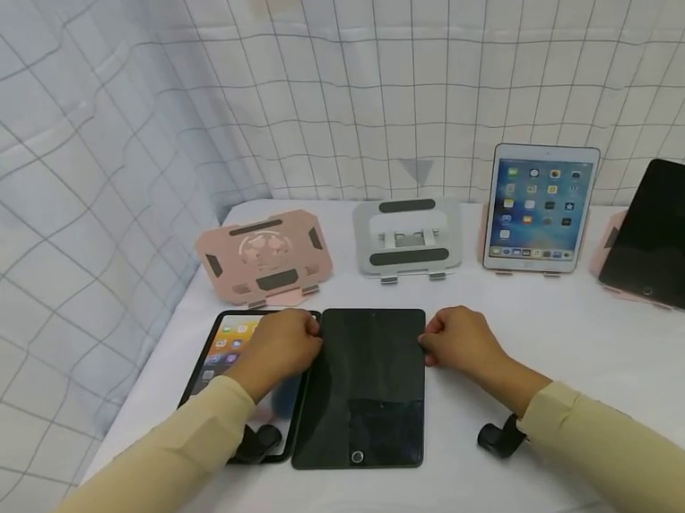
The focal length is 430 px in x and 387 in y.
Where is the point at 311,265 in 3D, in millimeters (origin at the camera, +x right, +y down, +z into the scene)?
(-40, 14, 614)

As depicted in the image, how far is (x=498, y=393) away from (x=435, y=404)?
9.7 cm

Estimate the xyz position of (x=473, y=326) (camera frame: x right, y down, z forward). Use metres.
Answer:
(0.141, 0.086, 0.456)

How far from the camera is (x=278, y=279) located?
0.616m

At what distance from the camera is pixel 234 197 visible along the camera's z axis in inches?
30.27

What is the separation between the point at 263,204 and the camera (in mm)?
766

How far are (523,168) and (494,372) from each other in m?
0.286

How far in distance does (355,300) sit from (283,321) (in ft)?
0.445

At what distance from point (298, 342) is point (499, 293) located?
0.917 feet

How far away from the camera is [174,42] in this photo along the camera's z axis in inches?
21.99

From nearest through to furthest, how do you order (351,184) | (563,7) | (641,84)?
(563,7) → (641,84) → (351,184)

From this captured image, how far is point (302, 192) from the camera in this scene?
29.36 inches

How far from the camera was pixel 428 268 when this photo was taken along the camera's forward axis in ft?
2.008

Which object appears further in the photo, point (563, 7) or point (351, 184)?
point (351, 184)

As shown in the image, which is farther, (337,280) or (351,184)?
(351,184)

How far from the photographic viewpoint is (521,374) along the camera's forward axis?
396 millimetres

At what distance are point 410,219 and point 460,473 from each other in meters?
0.381

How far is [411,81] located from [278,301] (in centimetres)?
37.4

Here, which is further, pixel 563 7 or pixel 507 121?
pixel 507 121

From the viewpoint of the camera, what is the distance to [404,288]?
606mm

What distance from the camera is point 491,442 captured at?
428mm

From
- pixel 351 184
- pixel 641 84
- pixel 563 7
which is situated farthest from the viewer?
pixel 351 184

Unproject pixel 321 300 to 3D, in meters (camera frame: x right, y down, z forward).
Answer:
(-0.026, 0.065, 0.606)
